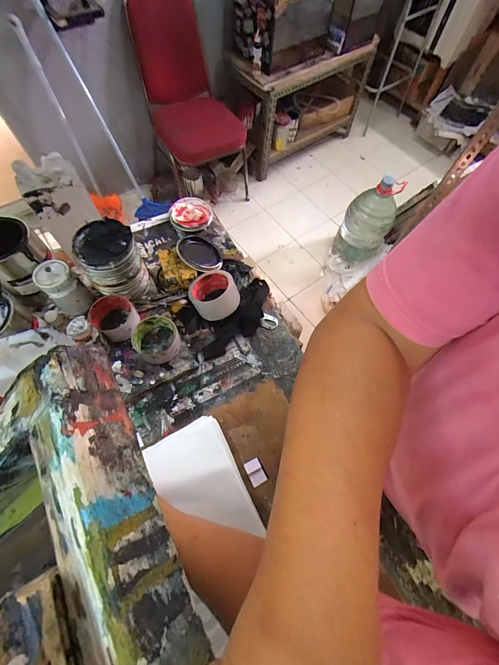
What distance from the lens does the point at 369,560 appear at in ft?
0.434

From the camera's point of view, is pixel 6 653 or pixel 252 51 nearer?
pixel 6 653

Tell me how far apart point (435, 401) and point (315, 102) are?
2250 mm

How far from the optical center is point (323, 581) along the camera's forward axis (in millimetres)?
123

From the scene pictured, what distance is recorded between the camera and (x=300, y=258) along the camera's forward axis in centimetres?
175.4

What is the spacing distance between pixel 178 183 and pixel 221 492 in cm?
177.1

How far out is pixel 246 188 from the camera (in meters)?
1.938

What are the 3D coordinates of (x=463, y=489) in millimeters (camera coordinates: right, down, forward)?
(172, 126, 235)

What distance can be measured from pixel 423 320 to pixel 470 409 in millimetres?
83

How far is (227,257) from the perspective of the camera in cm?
70.3

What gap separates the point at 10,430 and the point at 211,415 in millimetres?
394

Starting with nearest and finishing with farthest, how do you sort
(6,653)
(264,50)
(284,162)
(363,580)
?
1. (6,653)
2. (363,580)
3. (264,50)
4. (284,162)

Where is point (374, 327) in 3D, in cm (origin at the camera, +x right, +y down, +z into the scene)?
(9.8, -0.4, 22.9)

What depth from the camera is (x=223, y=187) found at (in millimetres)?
1922

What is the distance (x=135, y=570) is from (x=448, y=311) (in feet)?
0.789

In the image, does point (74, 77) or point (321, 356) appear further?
point (74, 77)

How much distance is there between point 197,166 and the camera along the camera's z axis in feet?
5.699

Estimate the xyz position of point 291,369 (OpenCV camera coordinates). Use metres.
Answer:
(0.085, 0.075, 0.590)

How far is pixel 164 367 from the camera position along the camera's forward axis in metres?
0.564

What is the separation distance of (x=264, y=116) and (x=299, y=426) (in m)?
1.938

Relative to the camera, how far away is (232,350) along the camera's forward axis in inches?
23.63

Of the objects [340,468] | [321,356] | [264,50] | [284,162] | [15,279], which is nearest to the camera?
[340,468]

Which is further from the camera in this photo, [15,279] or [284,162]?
[284,162]
